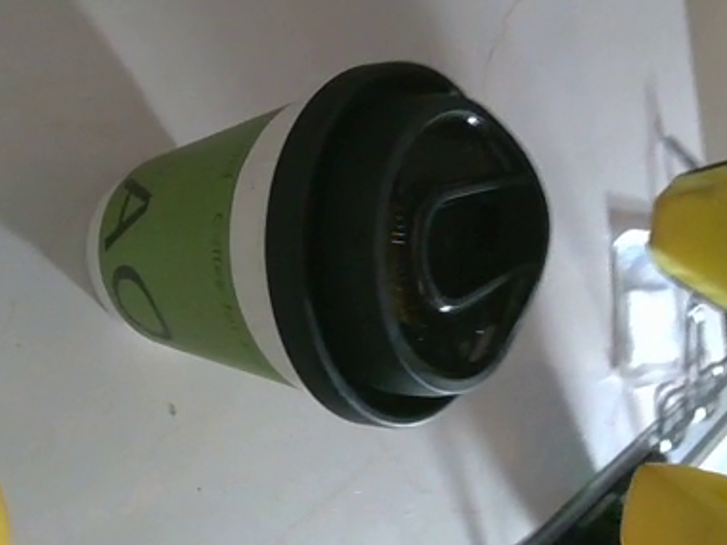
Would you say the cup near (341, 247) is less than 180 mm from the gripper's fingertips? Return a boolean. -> True
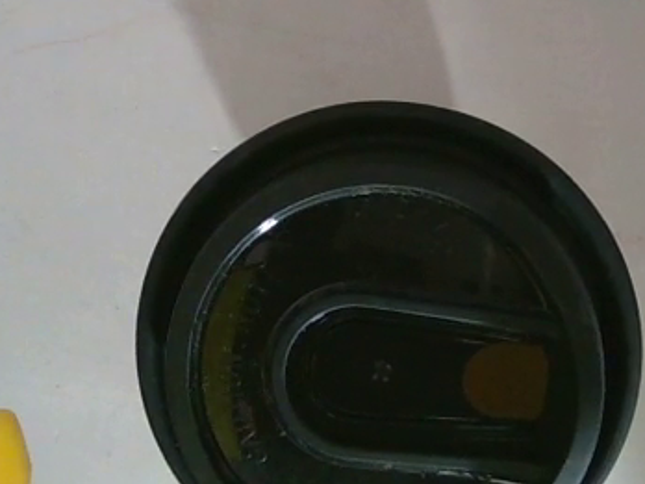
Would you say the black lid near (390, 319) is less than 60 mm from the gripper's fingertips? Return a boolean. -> True
